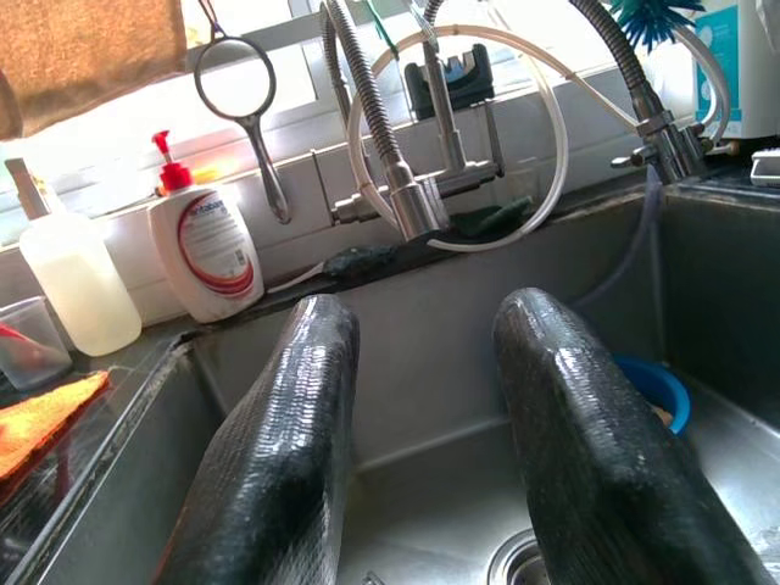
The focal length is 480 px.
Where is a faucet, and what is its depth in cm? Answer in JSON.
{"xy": [418, 207], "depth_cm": 28.6}
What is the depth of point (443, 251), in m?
0.49
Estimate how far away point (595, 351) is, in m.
0.07
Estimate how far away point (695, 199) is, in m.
0.45
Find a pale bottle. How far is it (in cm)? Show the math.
Pixel: (71, 279)
Edges: (19, 160), (114, 350)
Size in pixels = √((114 − 19)² + (350 − 160)²) = 212 px
Real size ≈ 19.4 cm
Distance from the camera = focal length × real size / size in pixels = 480 × 19.4 / 212 = 43.9 cm
